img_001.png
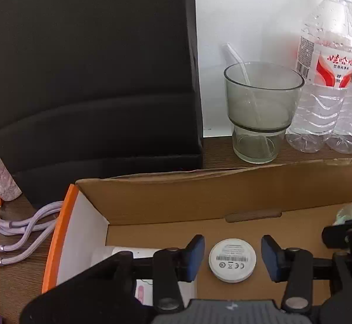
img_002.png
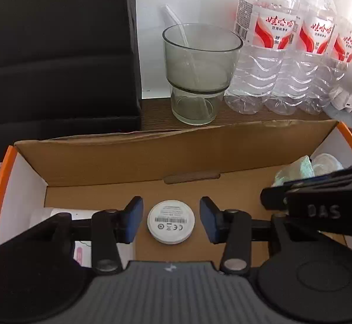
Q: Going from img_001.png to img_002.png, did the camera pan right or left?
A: right
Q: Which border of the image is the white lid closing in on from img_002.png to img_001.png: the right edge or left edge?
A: right edge
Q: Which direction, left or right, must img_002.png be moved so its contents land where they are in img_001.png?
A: right
